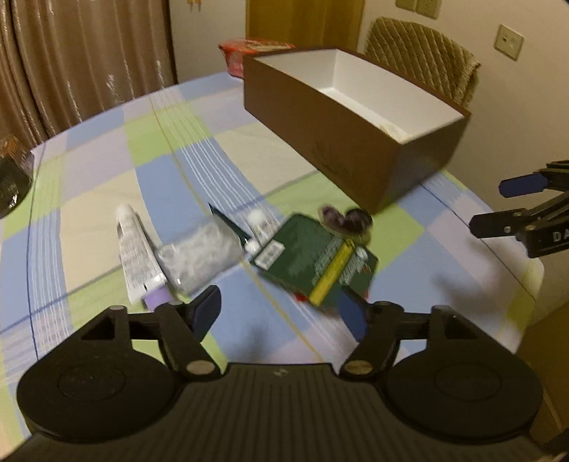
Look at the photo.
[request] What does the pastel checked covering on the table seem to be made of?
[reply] It seems to be made of fabric.
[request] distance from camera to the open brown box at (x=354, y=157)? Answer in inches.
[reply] 12.5
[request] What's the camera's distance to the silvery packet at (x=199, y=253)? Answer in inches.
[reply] 10.7
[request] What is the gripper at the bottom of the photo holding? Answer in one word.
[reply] Nothing
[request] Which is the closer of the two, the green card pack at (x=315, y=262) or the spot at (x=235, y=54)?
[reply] green card pack
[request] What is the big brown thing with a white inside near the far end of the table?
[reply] It is an open box.
